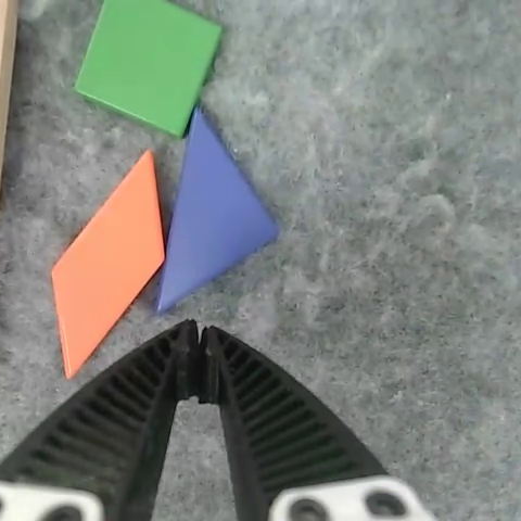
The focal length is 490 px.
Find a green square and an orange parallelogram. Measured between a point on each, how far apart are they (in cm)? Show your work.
Green square: at (151, 50), depth ≈ 15.3 cm
Orange parallelogram: at (109, 266), depth ≈ 15.7 cm
Gap across the image ≈ 6.8 cm
Depth gap = 15.7 − 15.3 = 0.4 cm
Straight-line distance = √(gap across the image² + depth gap²) = √(6.8² + 0.4²) = 6.8 cm
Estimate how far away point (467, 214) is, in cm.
17.3
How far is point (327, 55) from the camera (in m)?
0.16
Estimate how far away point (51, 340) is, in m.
0.17
